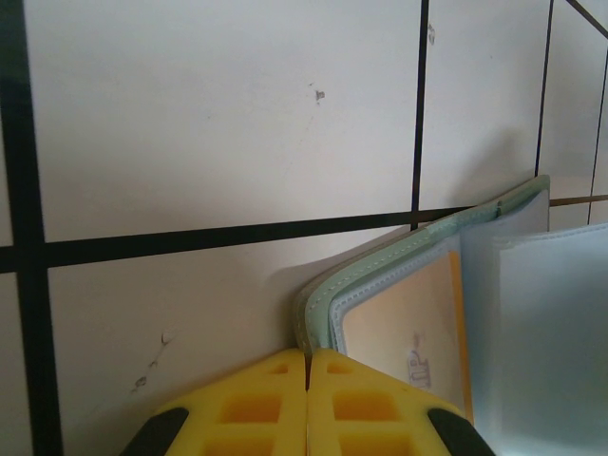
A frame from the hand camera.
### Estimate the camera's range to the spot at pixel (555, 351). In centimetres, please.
The depth is 12.6cm.

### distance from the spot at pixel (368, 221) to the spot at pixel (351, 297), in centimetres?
They're about 2.3cm apart.

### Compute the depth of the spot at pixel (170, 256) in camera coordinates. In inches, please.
2.8in.

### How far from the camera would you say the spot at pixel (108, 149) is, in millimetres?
Around 62mm.

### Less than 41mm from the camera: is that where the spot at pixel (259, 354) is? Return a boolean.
false

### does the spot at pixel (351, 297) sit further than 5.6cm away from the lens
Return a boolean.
true

